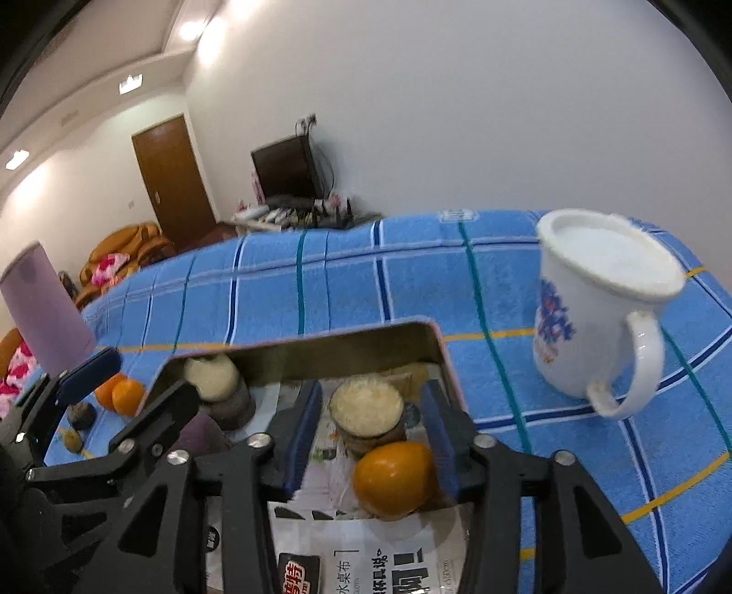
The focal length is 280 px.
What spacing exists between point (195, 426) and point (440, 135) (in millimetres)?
1261

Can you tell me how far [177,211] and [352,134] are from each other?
11.593 feet

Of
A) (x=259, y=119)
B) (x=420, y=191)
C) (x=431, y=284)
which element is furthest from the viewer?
(x=259, y=119)

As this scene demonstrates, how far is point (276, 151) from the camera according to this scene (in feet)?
5.259

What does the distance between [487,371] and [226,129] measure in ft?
10.806

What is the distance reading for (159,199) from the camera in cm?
306.0

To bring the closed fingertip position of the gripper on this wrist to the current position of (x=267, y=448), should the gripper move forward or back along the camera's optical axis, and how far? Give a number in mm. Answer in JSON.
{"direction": "back", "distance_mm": 56}

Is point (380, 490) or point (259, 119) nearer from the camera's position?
point (380, 490)

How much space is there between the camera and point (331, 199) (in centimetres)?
155.5

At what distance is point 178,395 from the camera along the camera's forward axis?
0.098 metres

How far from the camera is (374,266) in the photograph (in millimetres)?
237

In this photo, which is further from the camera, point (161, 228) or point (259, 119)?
point (161, 228)

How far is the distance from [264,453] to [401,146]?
1.388 metres

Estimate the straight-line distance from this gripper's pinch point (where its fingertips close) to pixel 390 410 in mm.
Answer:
13

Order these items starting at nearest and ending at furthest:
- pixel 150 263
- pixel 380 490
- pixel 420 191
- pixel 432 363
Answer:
pixel 380 490
pixel 432 363
pixel 420 191
pixel 150 263

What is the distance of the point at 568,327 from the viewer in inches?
4.86

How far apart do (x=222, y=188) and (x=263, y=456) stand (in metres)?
4.019

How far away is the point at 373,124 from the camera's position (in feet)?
3.878

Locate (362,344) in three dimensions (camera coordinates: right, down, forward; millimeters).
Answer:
(-4, 18, 174)

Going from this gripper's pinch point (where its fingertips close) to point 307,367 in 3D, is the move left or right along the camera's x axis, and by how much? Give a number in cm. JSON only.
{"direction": "left", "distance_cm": 4.3}

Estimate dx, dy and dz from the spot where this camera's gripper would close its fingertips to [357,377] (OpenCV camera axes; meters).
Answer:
(-0.010, 0.007, 0.065)

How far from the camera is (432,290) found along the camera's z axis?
8.87 inches

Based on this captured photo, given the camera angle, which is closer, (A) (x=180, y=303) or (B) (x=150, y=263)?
(A) (x=180, y=303)

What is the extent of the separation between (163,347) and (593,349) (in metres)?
0.386

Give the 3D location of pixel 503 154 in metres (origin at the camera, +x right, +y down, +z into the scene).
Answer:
(0.513, -0.613, 0.853)

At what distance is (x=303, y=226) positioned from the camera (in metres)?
1.489

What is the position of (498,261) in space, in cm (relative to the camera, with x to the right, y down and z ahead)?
(10.9, -4.5, 21.6)
